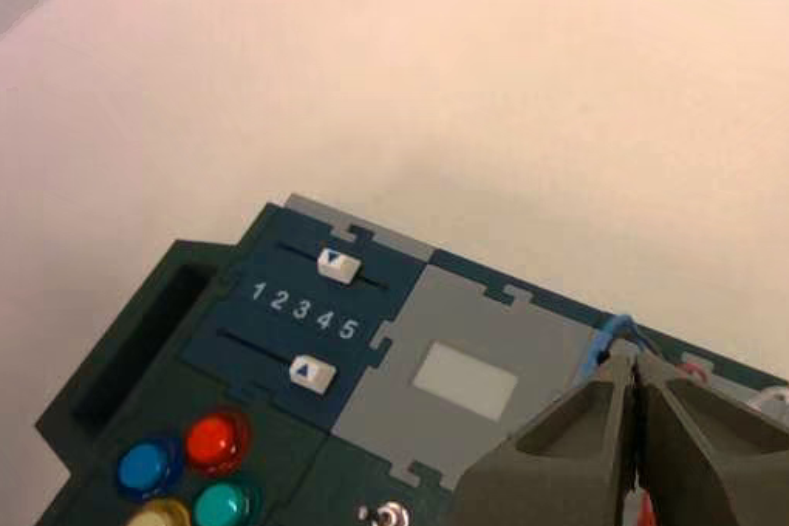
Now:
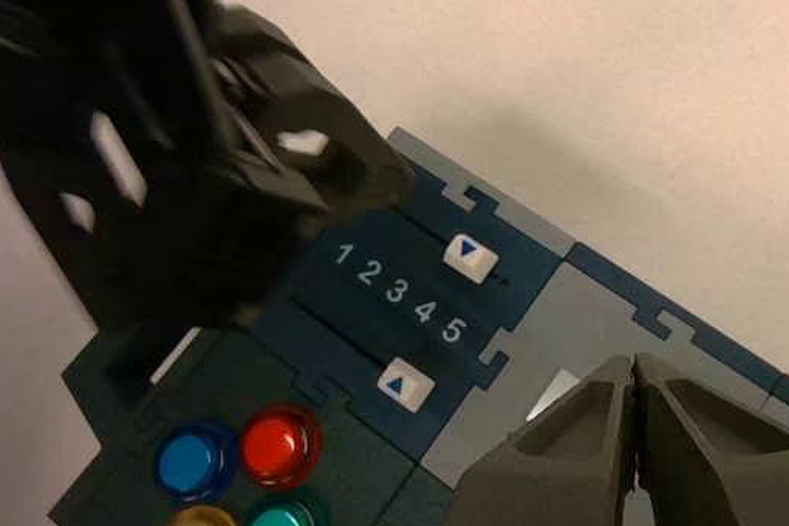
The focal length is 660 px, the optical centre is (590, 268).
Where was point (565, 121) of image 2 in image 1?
[440, 181]
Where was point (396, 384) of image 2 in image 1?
[303, 370]
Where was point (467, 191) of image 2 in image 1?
[350, 228]
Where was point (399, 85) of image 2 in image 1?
[305, 178]
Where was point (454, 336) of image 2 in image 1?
[348, 333]
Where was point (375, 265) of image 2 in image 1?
[283, 294]
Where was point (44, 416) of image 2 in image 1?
[18, 498]
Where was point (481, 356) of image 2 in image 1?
[371, 344]
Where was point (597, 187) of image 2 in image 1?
[472, 226]
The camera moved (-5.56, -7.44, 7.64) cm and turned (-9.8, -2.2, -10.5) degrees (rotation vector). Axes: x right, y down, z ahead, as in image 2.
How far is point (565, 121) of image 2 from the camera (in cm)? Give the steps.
Match in image 1: (440, 181)
Lens distortion: small
Without the rotation = (440, 181) rotated by (9.8, 2.2, 10.5) degrees = (490, 39)
Shift in y = 39 − 121 = -82 px
Pixels from centre = 39 − 268 = -229 px
Depth = (focal length × move down − pixels from centre × move ahead) / shift = (660 × (-7.44) − (-229) × 7.64) / (-82) = (-4910.4 − (-1749.56)) / (-82) = -3160.84 / (-82) = 38.5 cm
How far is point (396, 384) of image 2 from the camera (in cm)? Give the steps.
Match in image 1: (303, 370)
Lens distortion: small
Without the rotation = (303, 370) rotated by (9.8, 2.2, 10.5) degrees = (331, 206)
Shift in y = 206 − 384 = -178 px
Pixels from centre = 206 − 268 = -62 px
Depth = (focal length × move down − pixels from centre × move ahead) / shift = (660 × (-7.44) − (-62) × 7.64) / (-178) = (-4910.4 − (-473.68)) / (-178) = -4436.72 / (-178) = 24.9 cm
